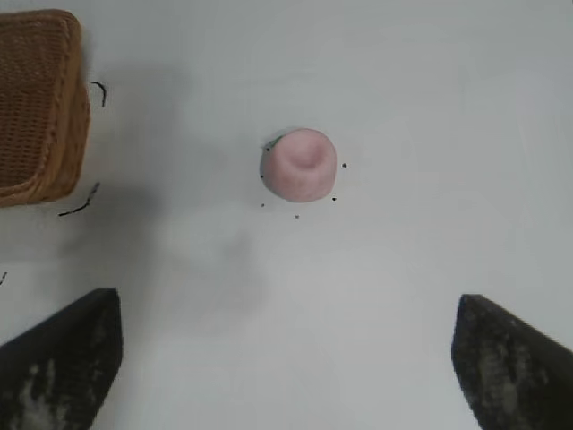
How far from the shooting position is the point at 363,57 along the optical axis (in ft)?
1.529

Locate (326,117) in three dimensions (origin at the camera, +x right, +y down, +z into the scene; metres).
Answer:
(0.036, -0.085, 0.447)

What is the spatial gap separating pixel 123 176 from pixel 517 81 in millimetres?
389

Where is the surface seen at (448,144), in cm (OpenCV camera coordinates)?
(14.7, -5.6, 42.6)

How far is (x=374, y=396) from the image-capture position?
0.365 m

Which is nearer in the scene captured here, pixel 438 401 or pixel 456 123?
pixel 438 401

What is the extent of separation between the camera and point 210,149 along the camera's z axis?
448mm

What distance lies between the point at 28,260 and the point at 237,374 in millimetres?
223

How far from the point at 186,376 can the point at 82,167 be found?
0.740ft

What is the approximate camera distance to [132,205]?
1.432 feet

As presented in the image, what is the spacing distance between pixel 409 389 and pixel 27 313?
13.18 inches

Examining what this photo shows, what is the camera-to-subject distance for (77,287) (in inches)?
16.37

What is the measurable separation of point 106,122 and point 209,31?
144mm

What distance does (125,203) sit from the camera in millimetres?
438

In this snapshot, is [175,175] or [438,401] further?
[175,175]

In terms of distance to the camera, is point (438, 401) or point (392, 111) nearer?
point (438, 401)

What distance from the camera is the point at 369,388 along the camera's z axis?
1.204ft

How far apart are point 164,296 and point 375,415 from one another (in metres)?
0.201

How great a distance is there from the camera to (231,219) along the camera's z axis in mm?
422

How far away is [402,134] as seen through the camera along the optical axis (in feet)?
1.423

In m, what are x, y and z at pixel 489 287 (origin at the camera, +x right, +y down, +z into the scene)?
(0.166, 0.068, 0.383)
